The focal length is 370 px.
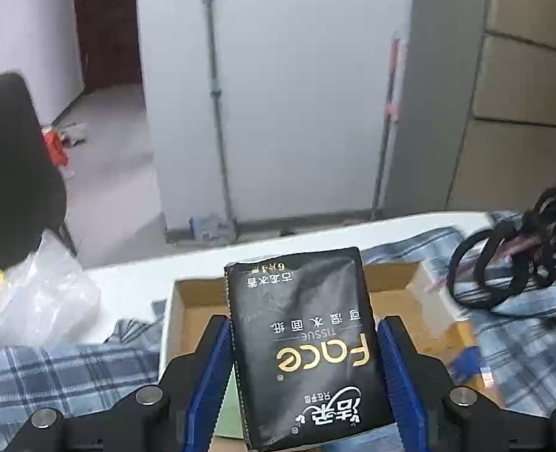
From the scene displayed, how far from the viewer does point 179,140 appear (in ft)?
4.33

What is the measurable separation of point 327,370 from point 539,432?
6.6 cm

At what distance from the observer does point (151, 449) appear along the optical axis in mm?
66

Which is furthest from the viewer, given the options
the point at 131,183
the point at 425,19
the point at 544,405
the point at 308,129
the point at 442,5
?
the point at 131,183

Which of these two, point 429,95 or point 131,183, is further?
point 131,183

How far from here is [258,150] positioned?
1.39 metres

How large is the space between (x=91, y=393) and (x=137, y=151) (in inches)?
92.83

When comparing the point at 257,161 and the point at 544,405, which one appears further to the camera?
the point at 257,161

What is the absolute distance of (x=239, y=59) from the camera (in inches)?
46.15

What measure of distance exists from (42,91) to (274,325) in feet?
10.88

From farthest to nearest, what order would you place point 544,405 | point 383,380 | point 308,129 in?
point 308,129 → point 544,405 → point 383,380

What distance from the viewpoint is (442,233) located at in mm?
443

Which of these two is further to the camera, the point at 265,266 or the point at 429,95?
the point at 429,95

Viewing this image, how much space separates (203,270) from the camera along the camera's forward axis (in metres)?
0.40

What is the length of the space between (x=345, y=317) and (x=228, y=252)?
0.32 meters

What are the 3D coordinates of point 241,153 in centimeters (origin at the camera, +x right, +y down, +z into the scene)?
(-13.8, -27.3, 138.1)

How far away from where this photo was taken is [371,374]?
10.9 centimetres

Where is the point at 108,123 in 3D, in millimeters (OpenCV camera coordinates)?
(-1425, -852, 2801)

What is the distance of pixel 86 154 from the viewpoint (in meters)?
2.36

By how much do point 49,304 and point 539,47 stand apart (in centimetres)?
118.8

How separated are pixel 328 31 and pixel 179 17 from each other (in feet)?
1.67

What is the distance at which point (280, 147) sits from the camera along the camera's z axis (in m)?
1.39

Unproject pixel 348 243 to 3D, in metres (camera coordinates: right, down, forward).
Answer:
(0.084, 0.021, 0.441)
